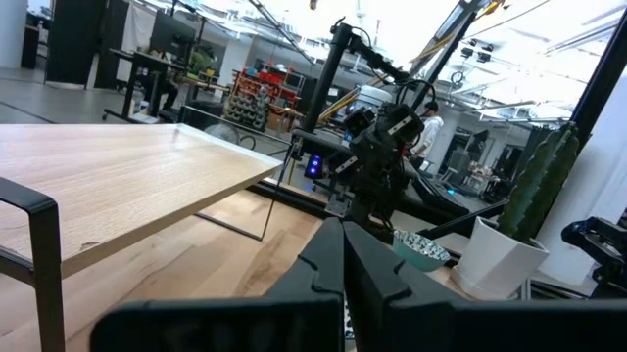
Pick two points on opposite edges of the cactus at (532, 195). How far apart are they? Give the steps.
Actual size ≈ 25.1 cm
Edge pixels: (511, 237), (571, 123)
Size in the image = √((571 - 511)² + (237 - 123)²) = 129 px
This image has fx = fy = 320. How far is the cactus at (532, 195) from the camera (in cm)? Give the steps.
Depth = focal length × actual size / size in the image = 320 × 25.1 / 129 = 62.3 cm
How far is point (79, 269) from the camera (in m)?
0.17
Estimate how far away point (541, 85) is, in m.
3.94
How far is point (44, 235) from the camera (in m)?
0.14
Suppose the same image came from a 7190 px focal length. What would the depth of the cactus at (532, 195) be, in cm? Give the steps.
Depth = focal length × actual size / size in the image = 7190 × 25.1 / 129 = 1399.0 cm
